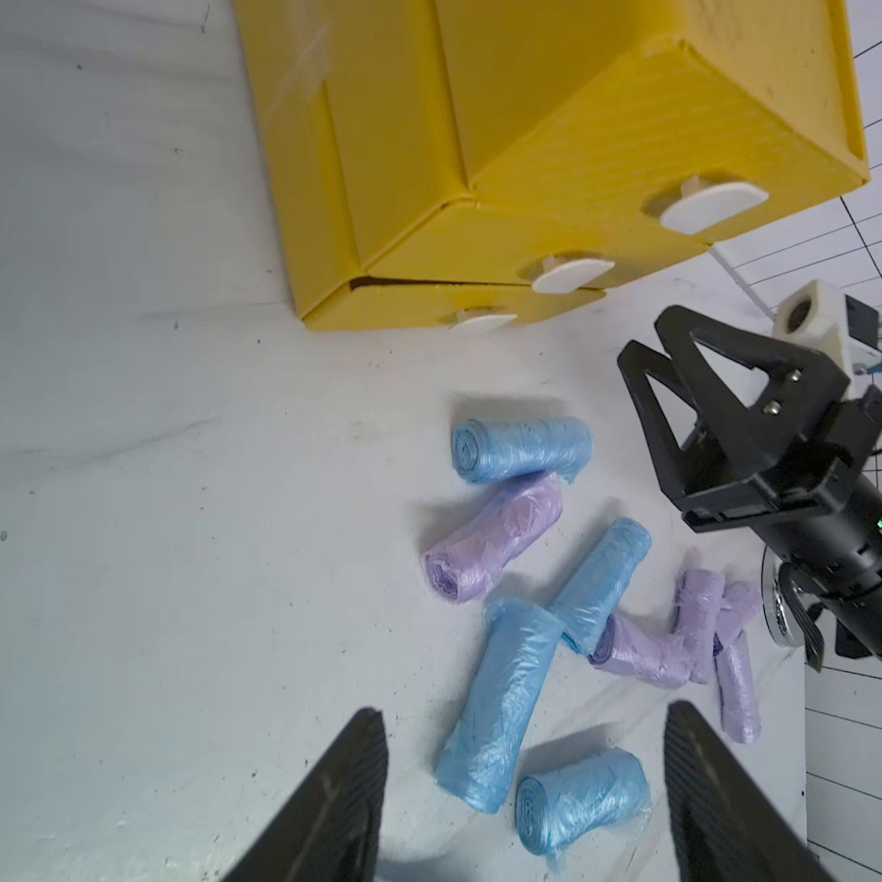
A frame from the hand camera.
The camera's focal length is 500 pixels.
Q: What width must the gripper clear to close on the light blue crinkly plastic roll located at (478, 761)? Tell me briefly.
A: Probably around 1.6 inches.
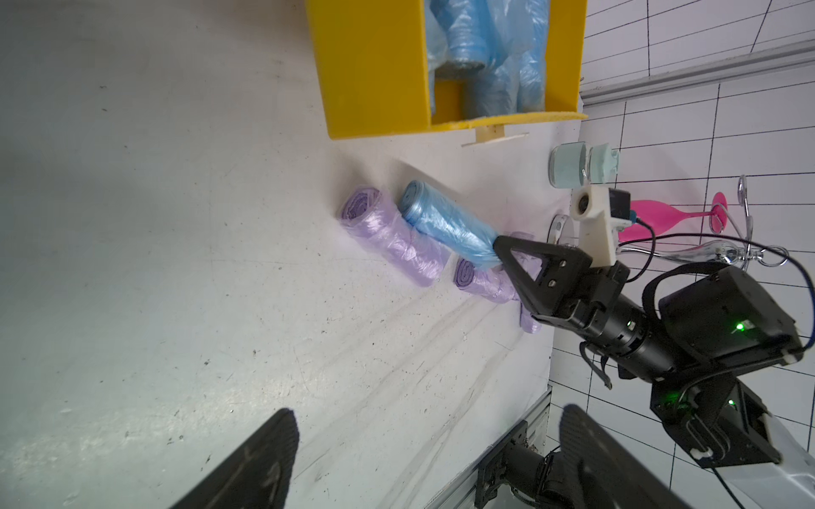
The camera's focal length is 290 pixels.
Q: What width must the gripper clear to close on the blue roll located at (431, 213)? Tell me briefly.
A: Probably around 1.4 inches.
